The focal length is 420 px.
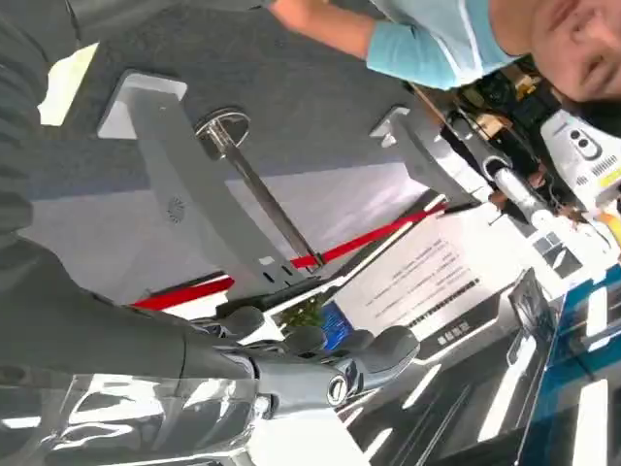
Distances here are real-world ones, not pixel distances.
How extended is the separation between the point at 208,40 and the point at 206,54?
65mm

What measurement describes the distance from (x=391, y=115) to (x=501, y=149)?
5.039 feet

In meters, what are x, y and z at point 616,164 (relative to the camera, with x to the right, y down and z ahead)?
(1.022, -0.229, 1.382)

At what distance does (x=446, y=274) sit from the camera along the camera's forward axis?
5.910 m

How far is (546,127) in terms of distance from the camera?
149.3 cm

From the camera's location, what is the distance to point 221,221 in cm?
143.4

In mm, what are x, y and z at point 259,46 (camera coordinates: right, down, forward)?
(-223, -818, 1840)

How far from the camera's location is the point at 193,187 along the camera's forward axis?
146.3 cm

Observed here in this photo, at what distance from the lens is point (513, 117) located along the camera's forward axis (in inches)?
63.15

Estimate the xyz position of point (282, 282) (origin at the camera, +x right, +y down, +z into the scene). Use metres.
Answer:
(-0.092, 0.167, 1.407)

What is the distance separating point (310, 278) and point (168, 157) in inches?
25.93

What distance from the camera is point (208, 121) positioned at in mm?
2017

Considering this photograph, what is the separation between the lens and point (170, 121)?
161.4cm

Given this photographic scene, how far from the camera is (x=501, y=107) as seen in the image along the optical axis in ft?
5.367

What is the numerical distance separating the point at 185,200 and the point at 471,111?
121.4cm

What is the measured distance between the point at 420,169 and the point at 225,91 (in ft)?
5.477

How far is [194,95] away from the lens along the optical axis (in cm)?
184.5

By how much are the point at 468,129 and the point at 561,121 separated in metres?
0.369
